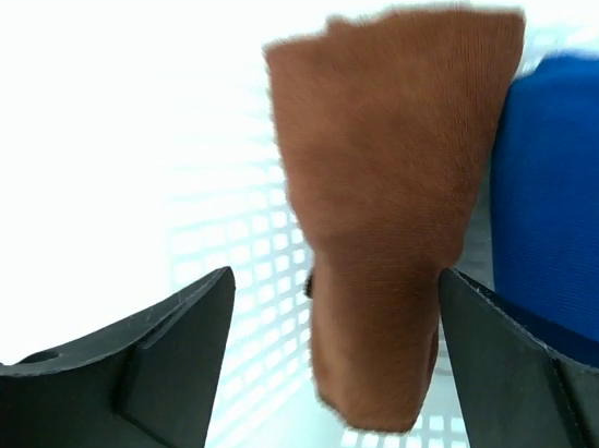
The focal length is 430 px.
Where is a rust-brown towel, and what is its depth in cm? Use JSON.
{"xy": [387, 104], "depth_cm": 14.3}
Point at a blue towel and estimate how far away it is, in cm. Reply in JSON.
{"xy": [586, 169], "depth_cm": 13.9}
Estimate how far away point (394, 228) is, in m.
0.147
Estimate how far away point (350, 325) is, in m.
0.157
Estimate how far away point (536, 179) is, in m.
0.147
